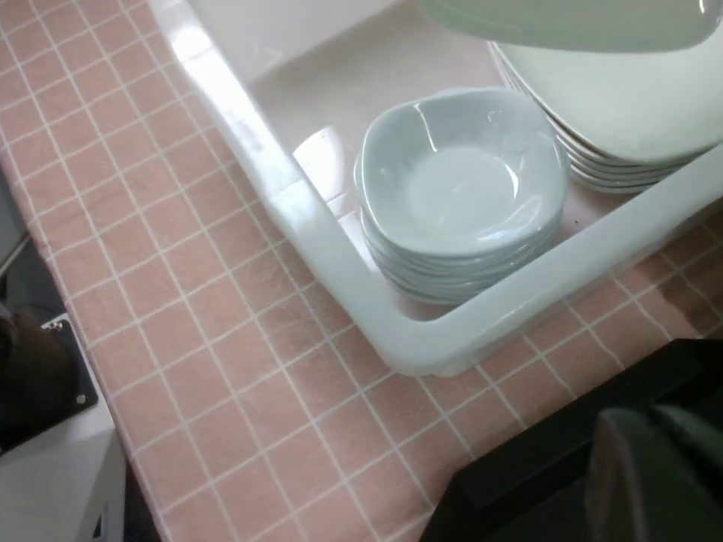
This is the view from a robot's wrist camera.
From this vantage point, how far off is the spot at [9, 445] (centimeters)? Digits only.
51.8
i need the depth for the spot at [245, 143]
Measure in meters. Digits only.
0.394
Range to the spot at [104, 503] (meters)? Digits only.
0.523
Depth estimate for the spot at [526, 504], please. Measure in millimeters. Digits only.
421
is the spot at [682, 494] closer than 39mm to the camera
no
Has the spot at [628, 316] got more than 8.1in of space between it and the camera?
yes
